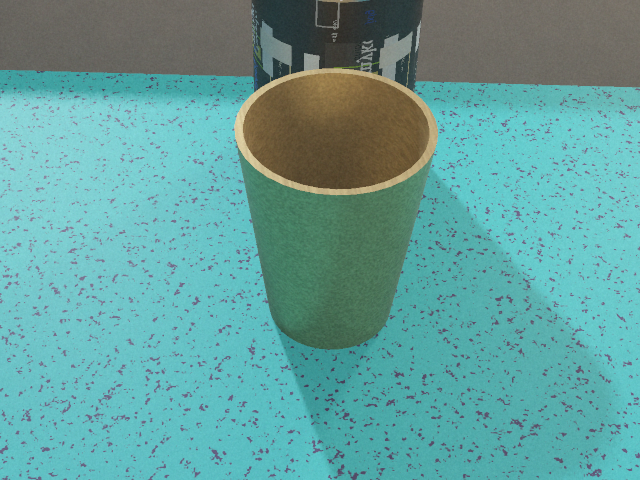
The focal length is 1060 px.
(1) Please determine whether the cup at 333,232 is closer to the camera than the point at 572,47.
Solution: yes
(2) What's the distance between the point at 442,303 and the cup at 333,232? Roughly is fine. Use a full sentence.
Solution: The point at 442,303 and the cup at 333,232 sit about 94 mm from each other.
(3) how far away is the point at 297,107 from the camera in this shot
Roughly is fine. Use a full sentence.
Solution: The point at 297,107 appears at a camera distance of 408 mm.
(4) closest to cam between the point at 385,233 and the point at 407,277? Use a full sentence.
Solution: Of the point at 407,277 and the point at 385,233, the one nearer the lens is the point at 385,233.
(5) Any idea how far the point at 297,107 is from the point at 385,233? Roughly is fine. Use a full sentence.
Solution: The point at 385,233 lies at a distance from the point at 297,107 of about 66 mm.
